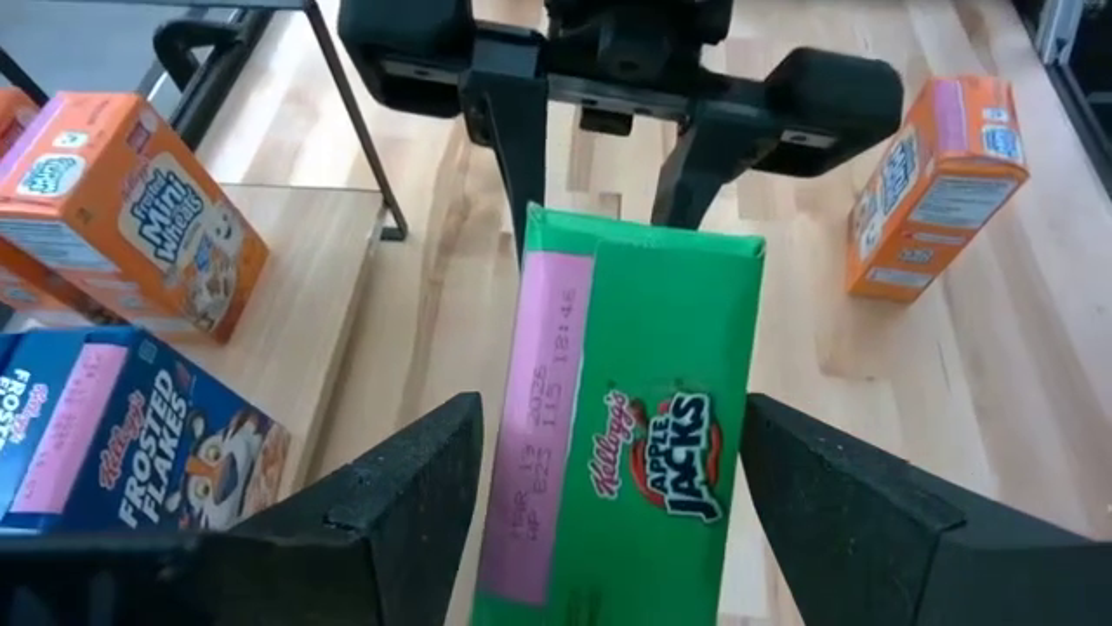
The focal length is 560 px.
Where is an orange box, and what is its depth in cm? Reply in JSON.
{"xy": [951, 173], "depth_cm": 28.4}
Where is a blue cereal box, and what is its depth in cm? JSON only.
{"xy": [141, 451], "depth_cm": 19.7}
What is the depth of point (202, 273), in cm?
30.4
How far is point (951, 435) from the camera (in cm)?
33.5
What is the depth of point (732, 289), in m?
0.085
